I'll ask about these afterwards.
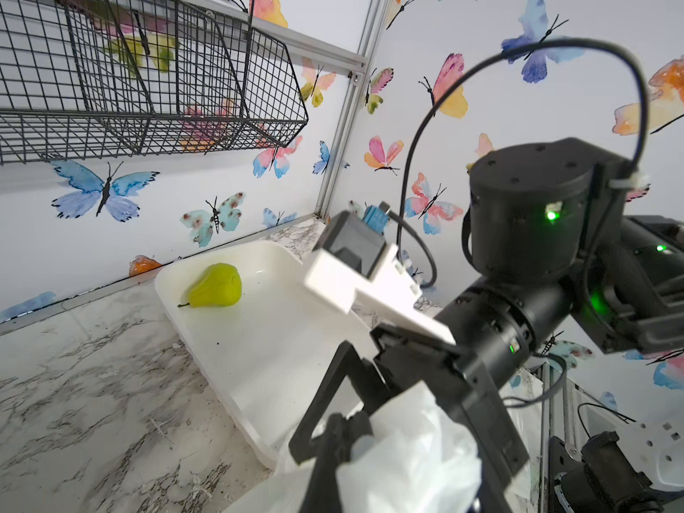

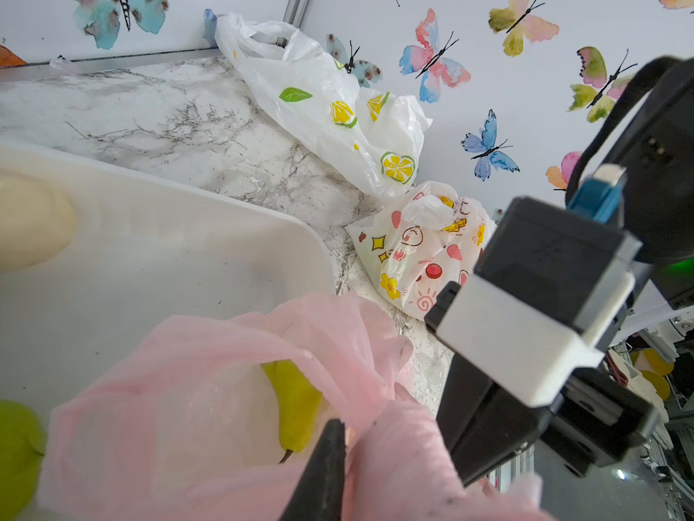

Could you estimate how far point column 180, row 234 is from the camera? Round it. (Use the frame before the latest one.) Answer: 57 centimeters.
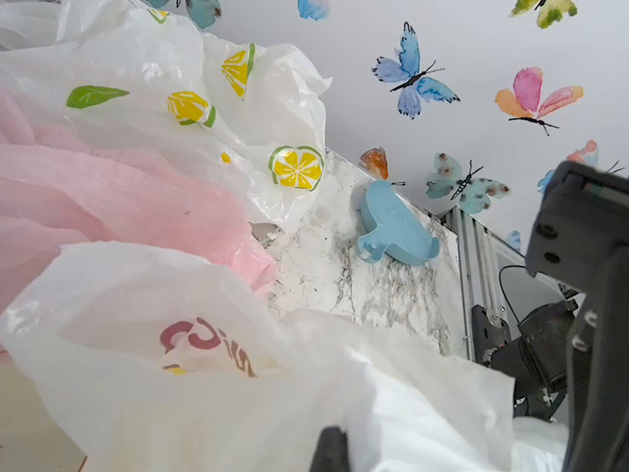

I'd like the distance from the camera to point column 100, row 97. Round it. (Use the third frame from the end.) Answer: 35 centimeters.
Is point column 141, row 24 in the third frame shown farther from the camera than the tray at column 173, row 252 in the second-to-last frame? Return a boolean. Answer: True
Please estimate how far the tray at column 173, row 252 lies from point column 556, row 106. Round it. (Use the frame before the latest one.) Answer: 73 centimeters.
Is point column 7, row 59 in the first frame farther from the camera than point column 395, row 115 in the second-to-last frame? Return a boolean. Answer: False
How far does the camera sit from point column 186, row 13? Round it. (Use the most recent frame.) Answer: 65 centimeters.
